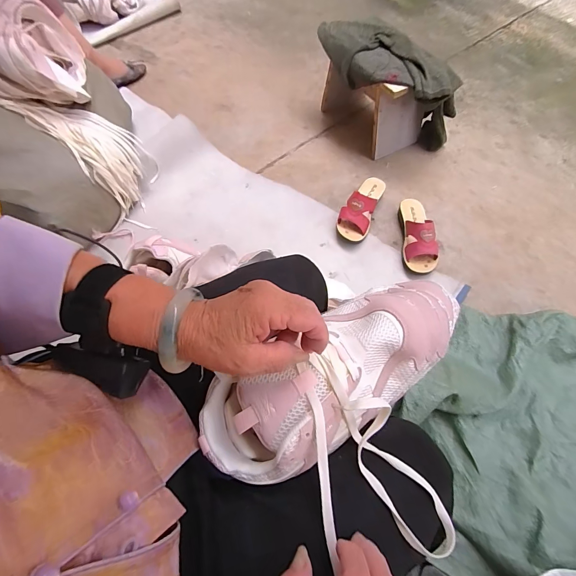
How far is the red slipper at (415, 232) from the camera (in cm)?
85.9
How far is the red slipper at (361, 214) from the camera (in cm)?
90.8
